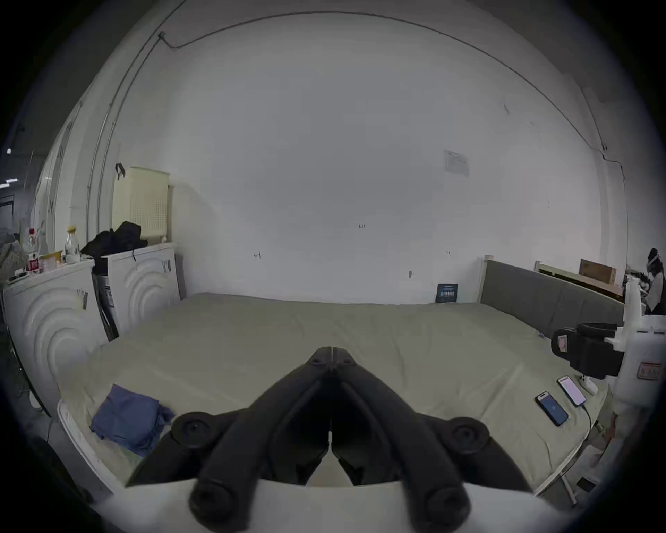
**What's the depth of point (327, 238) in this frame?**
approximately 1163 mm

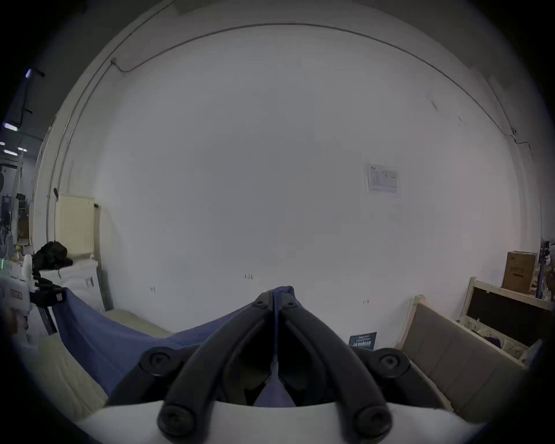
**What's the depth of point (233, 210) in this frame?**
approximately 752 mm

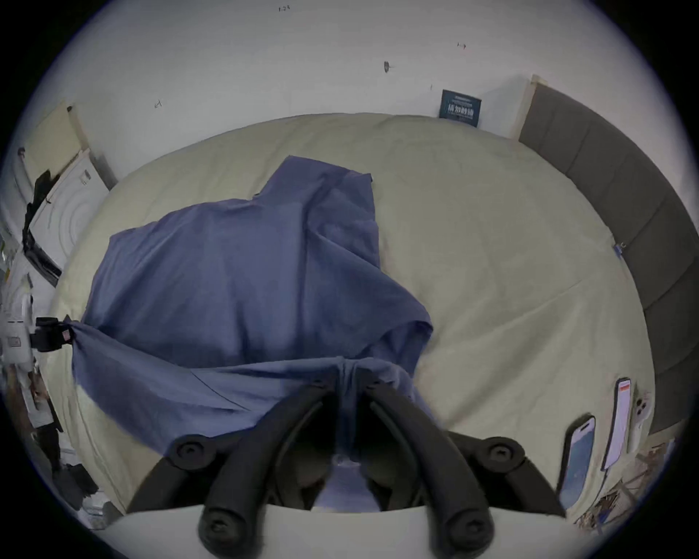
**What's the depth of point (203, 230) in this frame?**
approximately 242 mm

